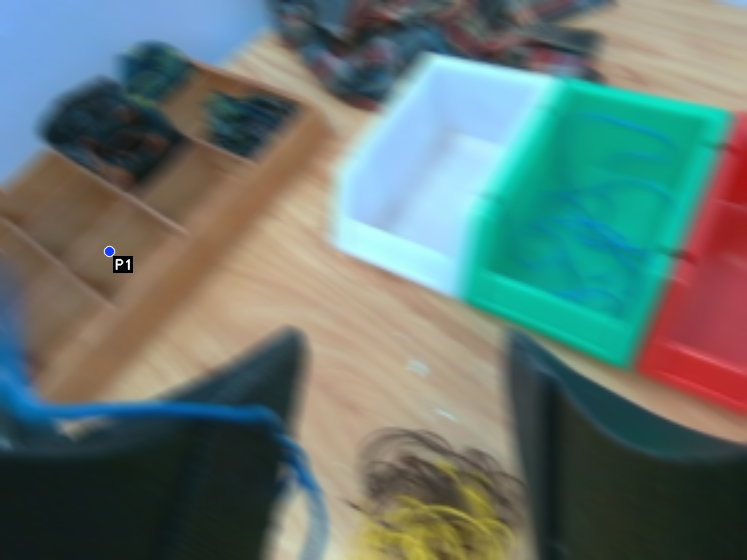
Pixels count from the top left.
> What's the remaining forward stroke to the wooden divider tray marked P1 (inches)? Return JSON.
{"answer_in": 9.2}
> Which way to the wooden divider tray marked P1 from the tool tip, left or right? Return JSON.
{"answer": "left"}
